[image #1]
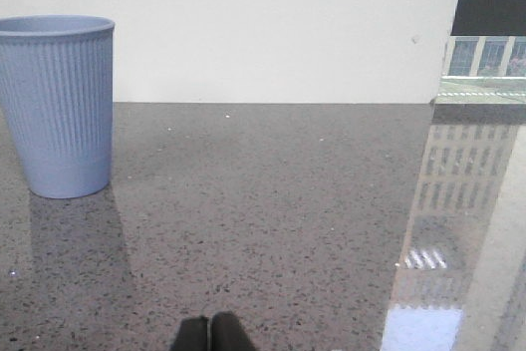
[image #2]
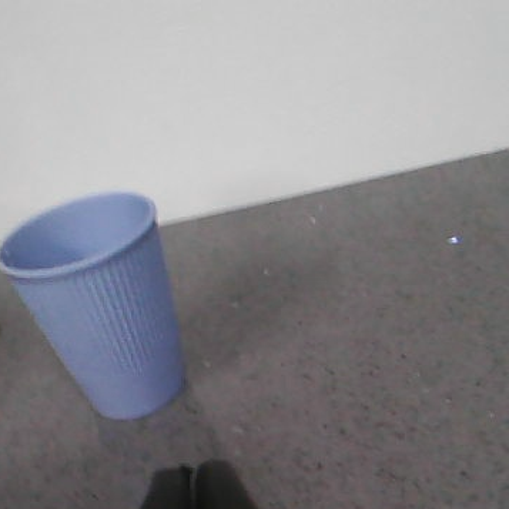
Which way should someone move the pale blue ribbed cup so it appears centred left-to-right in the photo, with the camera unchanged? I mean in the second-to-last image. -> right
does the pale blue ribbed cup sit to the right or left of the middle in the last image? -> left
